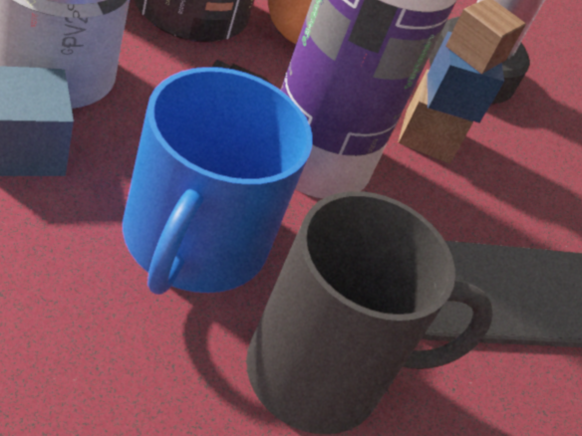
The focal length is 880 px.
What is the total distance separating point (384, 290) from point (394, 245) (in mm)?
31

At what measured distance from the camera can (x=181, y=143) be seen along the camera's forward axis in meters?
0.513

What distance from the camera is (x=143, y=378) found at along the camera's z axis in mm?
445

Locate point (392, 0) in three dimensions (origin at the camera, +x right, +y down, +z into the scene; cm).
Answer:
(5.3, -11.4, 45.6)

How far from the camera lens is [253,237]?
0.465 metres

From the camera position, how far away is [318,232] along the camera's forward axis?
17.11 inches

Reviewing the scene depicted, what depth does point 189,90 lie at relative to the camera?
1.578 feet

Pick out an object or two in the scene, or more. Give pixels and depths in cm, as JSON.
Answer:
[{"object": "mug", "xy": [223, 209], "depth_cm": 44.0}, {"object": "cube", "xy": [460, 86], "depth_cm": 57.7}, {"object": "block", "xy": [25, 121], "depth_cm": 47.9}]

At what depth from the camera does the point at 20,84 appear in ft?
1.625

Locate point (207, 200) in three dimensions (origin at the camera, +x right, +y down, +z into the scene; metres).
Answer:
(-0.041, -0.009, 0.435)

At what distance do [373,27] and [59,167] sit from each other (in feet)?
0.645

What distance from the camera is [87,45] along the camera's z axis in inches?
20.30

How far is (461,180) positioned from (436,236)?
205 millimetres

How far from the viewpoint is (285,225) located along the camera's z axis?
541 mm

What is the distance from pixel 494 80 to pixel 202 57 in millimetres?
206
